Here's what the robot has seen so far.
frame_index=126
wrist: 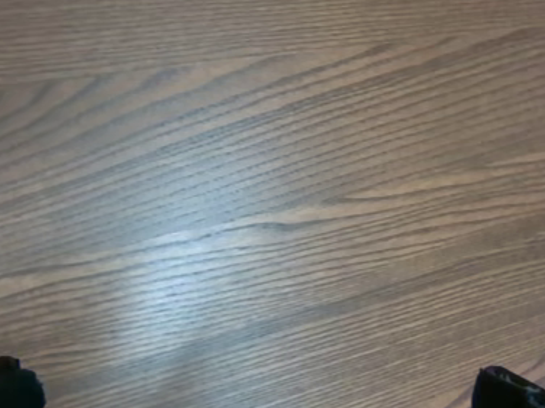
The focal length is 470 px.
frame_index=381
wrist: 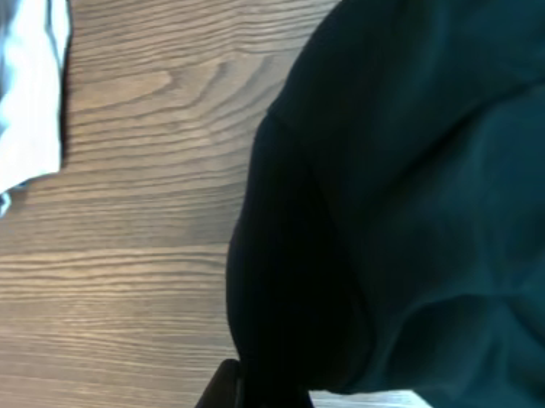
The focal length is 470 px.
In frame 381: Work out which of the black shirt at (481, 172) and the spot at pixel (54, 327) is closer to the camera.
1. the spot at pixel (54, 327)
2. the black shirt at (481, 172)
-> 2
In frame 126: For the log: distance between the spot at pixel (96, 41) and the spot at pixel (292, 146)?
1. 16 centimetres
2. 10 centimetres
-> 1
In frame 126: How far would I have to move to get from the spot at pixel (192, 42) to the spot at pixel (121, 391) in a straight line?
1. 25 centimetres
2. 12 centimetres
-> 1
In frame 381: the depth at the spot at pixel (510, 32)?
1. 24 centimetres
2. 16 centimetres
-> 1
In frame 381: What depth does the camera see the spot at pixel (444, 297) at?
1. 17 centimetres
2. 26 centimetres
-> 2
